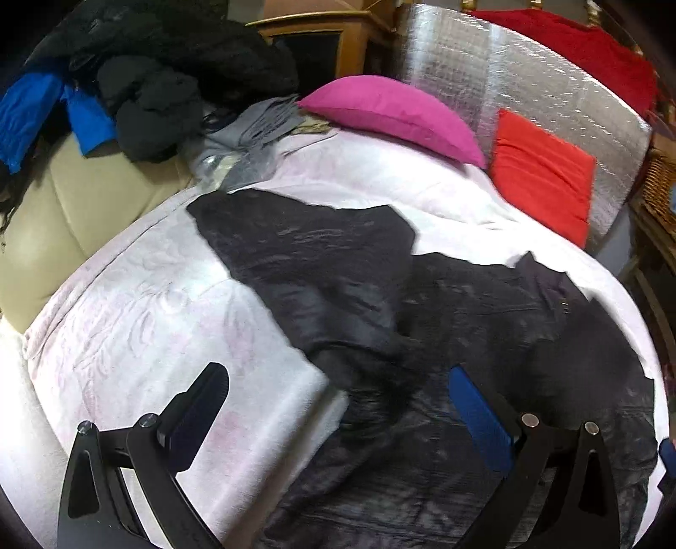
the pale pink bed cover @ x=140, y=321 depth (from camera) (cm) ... 22.3
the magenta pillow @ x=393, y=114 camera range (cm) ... 40.3
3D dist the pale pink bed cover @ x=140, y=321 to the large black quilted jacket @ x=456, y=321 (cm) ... 33.4
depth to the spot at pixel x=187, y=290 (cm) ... 25.8
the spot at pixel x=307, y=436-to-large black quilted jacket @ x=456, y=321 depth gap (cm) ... 6.6
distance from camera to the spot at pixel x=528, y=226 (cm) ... 46.0
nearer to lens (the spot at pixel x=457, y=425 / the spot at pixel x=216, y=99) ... spot at pixel x=457, y=425
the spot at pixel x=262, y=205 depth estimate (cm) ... 33.9
